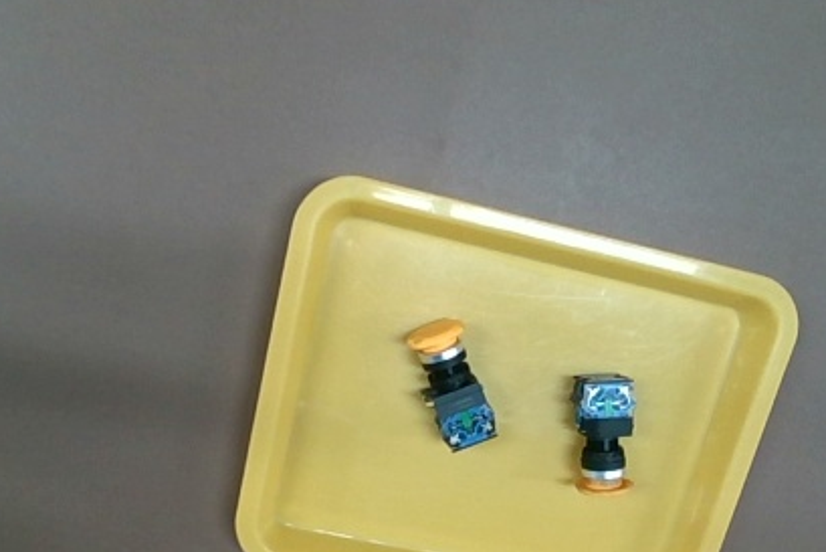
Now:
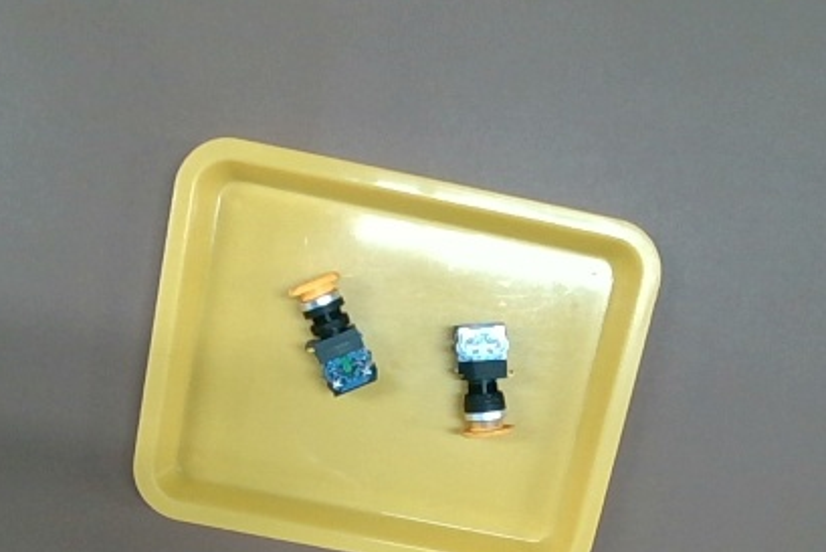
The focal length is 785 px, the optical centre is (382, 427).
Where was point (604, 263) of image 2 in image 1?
[735, 315]
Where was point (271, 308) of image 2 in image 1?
[384, 353]
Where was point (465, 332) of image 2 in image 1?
[591, 388]
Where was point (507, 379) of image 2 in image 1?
[631, 436]
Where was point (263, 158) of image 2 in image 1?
[391, 199]
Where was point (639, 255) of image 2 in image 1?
[774, 312]
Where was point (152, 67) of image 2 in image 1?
[265, 89]
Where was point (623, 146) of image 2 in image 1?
[764, 193]
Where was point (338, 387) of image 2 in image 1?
[455, 442]
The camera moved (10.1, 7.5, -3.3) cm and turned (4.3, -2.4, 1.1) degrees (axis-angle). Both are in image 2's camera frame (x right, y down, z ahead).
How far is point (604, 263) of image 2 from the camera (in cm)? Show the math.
Same point in image 1: (735, 315)
Lens distortion: small
With the camera's turn undone = (735, 315) rotated by (-4.3, 2.4, -1.1) degrees = (770, 366)
Shift in x = 770 - 604 = 166 px
Pixels from centre = 770 - 382 = 388 px
Depth = (focal length * move right - pixels from centre * move ahead) / shift = (785 * 10.1 - 388 * (-3.3)) / 166 = (7928.5 - (-1280.4)) / 166 = 9208.9 / 166 = 55.5 cm
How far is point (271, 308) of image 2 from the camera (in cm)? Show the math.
Same point in image 1: (384, 353)
Lens distortion: small
With the camera's turn undone = (384, 353) rotated by (-4.3, 2.4, -1.1) degrees = (416, 412)
Shift in x = 416 - 271 = 145 px
Pixels from centre = 416 - 382 = 34 px
Depth = (focal length * move right - pixels from centre * move ahead) / shift = (785 * 10.1 - 34 * (-3.3)) / 145 = (7928.5 - (-112.2)) / 145 = 8040.7 / 145 = 55.5 cm
